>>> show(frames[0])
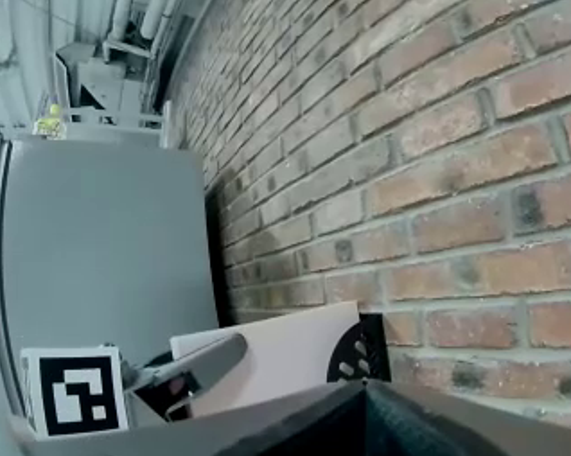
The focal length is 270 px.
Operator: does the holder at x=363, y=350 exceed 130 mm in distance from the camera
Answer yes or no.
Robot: Yes.
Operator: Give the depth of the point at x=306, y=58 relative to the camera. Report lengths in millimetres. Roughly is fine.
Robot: 488 mm.
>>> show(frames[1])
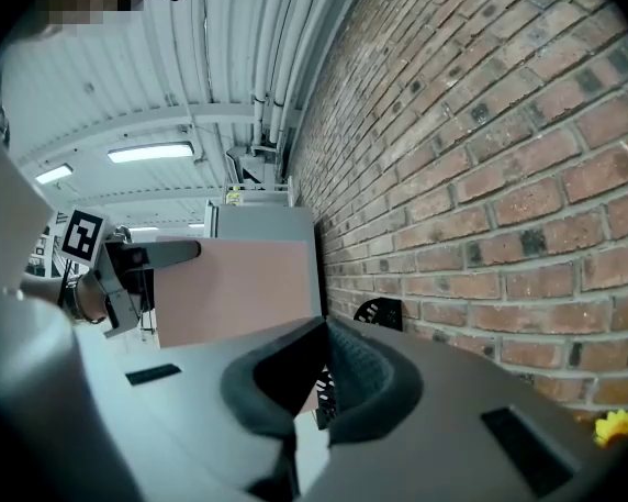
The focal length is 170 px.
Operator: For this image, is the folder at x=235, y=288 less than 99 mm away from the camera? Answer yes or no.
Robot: No.
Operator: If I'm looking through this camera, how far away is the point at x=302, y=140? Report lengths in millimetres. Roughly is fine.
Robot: 1306 mm.
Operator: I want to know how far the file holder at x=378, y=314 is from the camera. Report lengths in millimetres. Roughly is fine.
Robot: 384 mm.
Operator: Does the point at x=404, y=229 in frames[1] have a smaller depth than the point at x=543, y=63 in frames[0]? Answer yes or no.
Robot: No.
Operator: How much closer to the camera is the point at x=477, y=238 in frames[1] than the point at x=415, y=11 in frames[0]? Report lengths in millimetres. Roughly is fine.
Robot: 76 mm.
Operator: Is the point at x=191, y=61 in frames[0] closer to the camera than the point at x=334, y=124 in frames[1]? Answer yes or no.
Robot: No.
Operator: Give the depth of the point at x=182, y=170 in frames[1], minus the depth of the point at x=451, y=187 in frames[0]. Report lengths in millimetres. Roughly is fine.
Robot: 1945 mm.
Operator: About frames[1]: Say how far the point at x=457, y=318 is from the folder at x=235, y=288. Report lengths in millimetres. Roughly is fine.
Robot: 397 mm.
